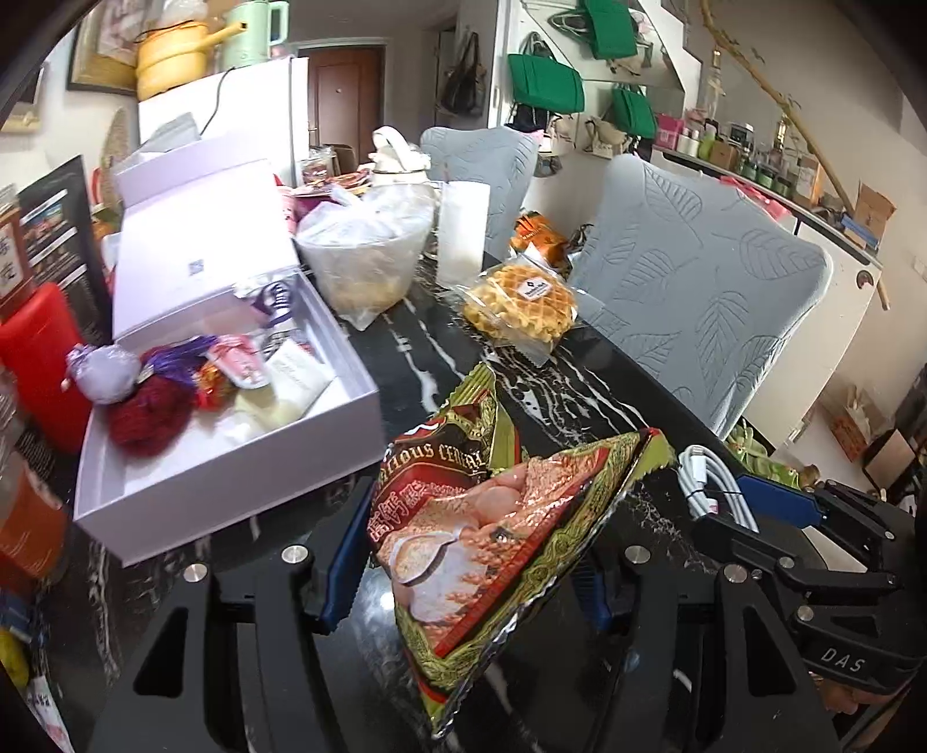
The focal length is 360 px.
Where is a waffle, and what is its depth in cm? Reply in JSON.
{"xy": [493, 307], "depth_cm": 31.1}
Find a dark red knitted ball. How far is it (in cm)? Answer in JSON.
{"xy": [156, 414], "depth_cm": 19.6}
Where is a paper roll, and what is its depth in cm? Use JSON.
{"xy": [464, 202], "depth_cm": 34.3}
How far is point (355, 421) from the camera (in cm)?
19.8
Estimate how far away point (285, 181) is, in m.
0.799
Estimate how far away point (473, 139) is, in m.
0.708
